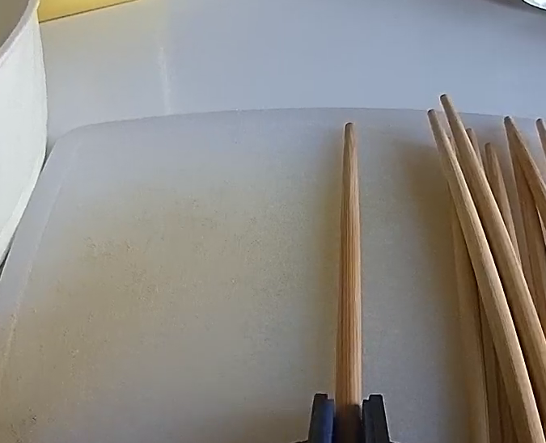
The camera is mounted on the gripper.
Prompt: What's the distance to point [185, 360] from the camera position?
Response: 0.140 metres from the camera.

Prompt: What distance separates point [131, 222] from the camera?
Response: About 0.178 metres from the camera.

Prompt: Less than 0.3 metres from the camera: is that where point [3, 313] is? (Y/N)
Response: Y

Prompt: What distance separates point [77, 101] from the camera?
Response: The depth is 0.251 metres.

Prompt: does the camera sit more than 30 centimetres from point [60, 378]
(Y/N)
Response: N

